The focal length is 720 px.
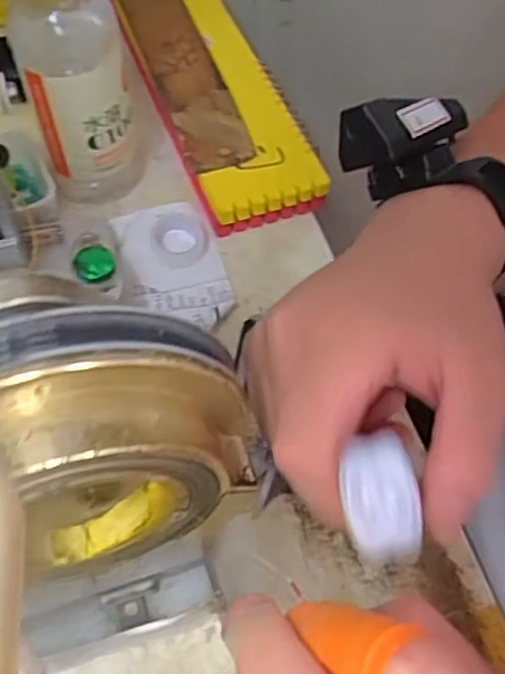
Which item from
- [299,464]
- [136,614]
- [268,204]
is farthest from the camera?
[268,204]

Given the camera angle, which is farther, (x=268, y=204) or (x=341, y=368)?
(x=268, y=204)

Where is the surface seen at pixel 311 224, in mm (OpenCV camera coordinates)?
(40, -75, 483)

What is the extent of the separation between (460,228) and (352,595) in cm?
18.3

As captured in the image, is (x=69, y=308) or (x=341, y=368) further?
(x=341, y=368)

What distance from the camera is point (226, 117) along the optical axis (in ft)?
1.588

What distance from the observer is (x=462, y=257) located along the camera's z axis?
0.289 m

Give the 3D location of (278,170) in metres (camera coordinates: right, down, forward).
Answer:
(0.017, -0.110, 0.471)

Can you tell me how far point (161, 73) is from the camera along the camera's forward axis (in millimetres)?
503

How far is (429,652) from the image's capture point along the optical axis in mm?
152

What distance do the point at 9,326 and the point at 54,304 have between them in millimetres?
13

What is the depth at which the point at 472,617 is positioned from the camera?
1.136ft

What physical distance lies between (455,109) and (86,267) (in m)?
0.210

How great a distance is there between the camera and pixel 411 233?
30.6 cm

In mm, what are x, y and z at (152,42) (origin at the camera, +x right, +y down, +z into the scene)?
(-71, -209, 511)

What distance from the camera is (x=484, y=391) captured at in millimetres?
257

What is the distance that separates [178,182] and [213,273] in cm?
8.6

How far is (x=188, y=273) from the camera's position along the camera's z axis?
0.454 metres

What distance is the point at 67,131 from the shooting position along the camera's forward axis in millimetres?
430

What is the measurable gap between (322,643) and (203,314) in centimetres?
28.6

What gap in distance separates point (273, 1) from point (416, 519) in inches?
24.74

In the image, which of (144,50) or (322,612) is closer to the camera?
(322,612)

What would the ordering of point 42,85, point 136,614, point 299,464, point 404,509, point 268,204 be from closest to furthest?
point 404,509
point 299,464
point 136,614
point 42,85
point 268,204
